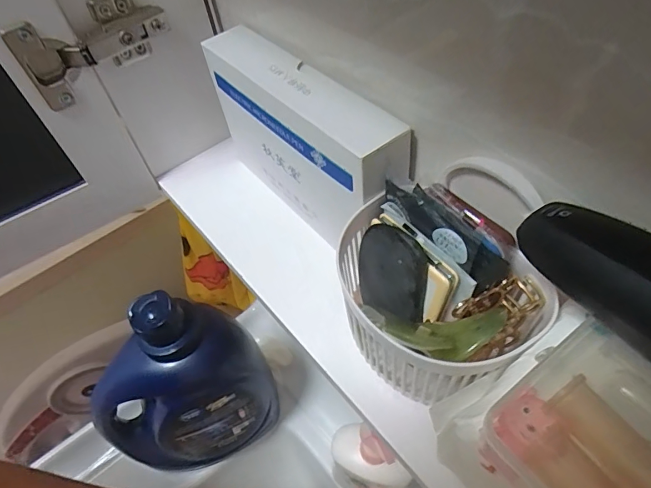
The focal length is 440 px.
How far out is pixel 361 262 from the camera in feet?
0.920

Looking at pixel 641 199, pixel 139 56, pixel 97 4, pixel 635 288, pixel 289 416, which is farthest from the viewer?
pixel 289 416

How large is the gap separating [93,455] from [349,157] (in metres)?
0.562

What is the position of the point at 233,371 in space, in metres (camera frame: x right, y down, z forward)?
(-0.099, 0.137, 0.472)

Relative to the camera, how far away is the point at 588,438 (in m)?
0.170

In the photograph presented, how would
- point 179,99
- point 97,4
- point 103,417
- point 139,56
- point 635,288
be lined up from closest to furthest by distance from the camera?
1. point 635,288
2. point 97,4
3. point 139,56
4. point 179,99
5. point 103,417

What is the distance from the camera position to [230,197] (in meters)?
0.437

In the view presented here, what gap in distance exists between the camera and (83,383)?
2.270ft

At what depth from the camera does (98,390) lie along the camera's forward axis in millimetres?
452

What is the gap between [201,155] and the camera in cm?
44.0

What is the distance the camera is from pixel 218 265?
0.696m

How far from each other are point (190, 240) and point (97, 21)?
0.402m

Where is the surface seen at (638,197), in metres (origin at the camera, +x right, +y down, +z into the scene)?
(0.128, -0.019, 0.179)

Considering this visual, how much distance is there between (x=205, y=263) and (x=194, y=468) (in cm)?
29.3

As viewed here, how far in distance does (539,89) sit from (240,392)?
0.416 metres

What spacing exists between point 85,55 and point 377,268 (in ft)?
0.810

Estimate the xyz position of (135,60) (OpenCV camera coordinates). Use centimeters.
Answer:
(-14.9, -14.4, 34.7)

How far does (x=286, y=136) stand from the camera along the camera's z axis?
303 millimetres

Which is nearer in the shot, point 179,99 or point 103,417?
point 179,99

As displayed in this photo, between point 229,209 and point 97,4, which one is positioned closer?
point 97,4

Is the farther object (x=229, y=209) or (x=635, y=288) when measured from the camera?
(x=229, y=209)

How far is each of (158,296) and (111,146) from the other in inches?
5.47

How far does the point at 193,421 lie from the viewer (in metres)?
0.478
